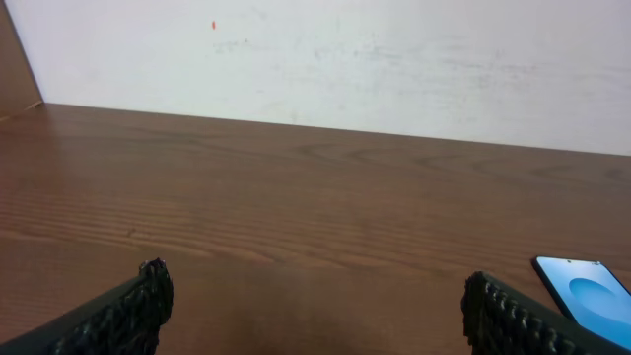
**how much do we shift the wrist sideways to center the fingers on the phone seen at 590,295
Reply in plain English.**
I'd say 26.1 cm right.

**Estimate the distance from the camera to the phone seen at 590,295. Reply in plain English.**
Roughly 30.3 cm.

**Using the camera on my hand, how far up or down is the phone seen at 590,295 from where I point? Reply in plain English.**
Estimate: 16.2 cm down.

